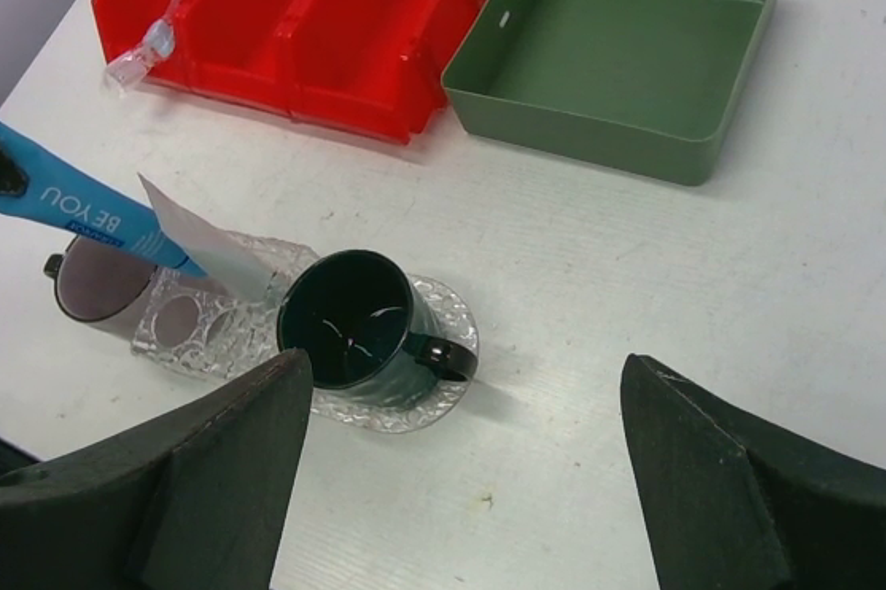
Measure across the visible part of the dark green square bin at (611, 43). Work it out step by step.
Physical size ~ 20.0 cm
Edges: (489, 2), (747, 63)
Size in the image = sqrt((747 - 489)**2 + (63 - 2)**2) = 265 px
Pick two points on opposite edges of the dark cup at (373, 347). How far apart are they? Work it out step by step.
Physical size ~ 10.8 cm
Edges: (307, 271), (418, 399)
Size in the image = sqrt((418 - 307)**2 + (399 - 271)**2) = 169 px
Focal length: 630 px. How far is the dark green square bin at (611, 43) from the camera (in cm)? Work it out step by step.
Depth = focal length * physical size / size in the image = 630 * 20.0 / 265 = 47.5 cm
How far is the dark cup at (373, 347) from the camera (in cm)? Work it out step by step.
Depth = focal length * physical size / size in the image = 630 * 10.8 / 169 = 40.3 cm
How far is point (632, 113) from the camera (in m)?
0.476
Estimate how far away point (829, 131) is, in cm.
43.1
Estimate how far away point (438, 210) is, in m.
0.490
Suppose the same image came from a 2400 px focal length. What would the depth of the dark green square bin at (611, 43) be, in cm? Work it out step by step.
Depth = focal length * physical size / size in the image = 2400 * 20.0 / 265 = 181.1 cm
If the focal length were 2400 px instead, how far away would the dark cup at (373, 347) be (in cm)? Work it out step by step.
Depth = focal length * physical size / size in the image = 2400 * 10.8 / 169 = 153.4 cm
